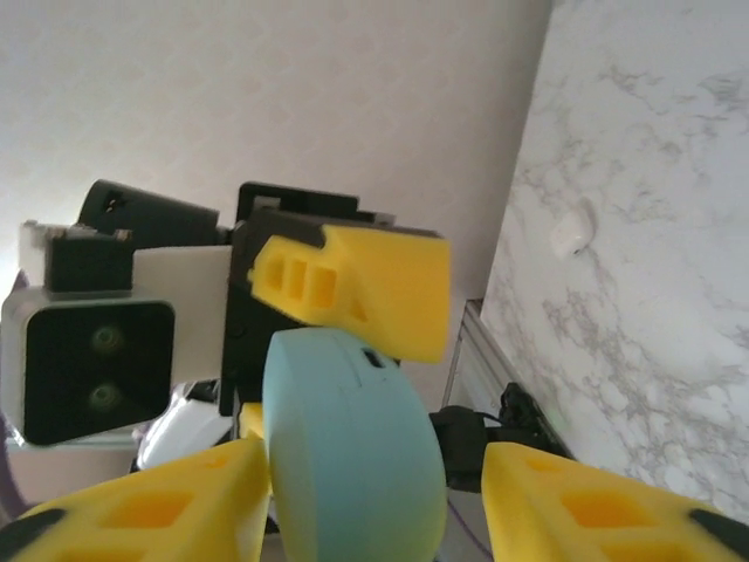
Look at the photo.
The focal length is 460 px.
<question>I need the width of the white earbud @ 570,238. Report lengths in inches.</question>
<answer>approximately 2.3in</answer>
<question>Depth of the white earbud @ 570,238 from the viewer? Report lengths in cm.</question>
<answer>approximately 49.0cm</answer>
